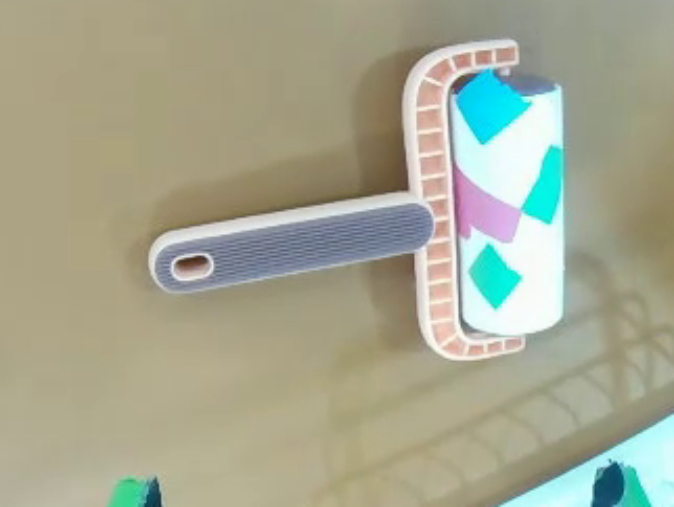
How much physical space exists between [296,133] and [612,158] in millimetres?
158

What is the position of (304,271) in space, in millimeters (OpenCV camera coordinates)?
(-13, 7, 295)

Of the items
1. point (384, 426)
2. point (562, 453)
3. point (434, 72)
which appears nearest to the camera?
point (434, 72)

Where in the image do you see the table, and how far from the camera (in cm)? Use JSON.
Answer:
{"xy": [13, 82], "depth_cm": 26.5}

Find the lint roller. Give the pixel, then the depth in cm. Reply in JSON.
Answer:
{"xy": [484, 225], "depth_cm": 29.6}

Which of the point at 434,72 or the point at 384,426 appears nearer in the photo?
the point at 434,72

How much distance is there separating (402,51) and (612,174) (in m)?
0.126

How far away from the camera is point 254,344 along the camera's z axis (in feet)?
1.072

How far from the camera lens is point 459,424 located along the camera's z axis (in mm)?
374

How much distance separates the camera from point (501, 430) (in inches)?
15.08

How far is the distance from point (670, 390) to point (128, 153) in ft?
1.079

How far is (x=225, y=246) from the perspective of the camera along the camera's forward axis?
0.285 metres

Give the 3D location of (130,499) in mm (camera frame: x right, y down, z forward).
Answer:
(-38, 45, 131)

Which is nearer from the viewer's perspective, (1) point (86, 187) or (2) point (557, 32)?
(1) point (86, 187)

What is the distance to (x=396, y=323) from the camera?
345mm

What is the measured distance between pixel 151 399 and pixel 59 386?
0.041 m

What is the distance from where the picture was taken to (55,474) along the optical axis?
0.317 meters

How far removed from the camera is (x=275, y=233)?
0.944 ft

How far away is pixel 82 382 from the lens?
12.15 inches
